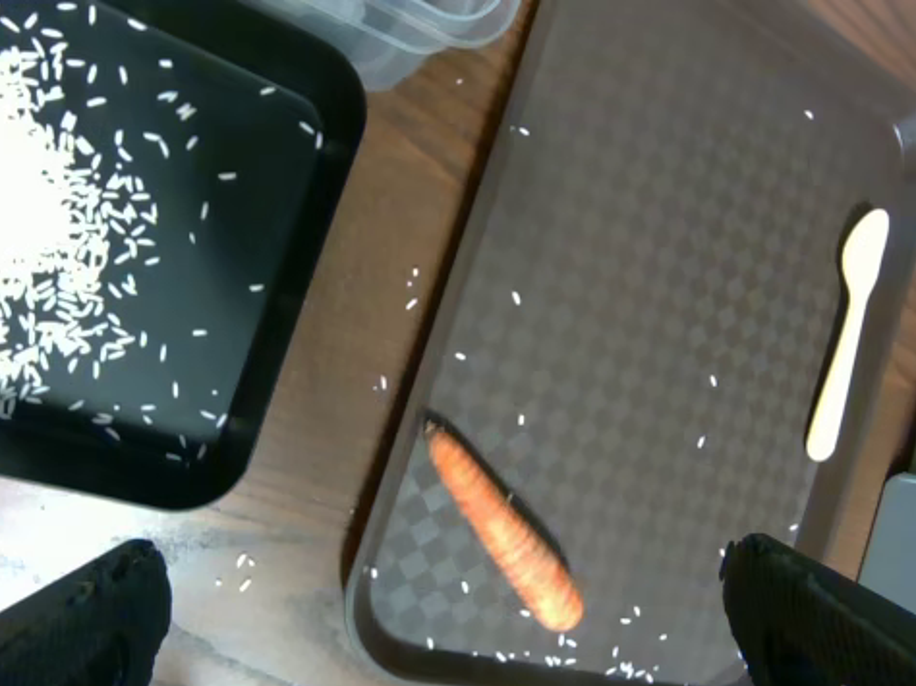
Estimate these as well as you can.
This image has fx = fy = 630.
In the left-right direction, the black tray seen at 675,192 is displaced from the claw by 129 mm to the right.
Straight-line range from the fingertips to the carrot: 248 mm.
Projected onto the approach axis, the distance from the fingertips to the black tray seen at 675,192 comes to 278 mm.
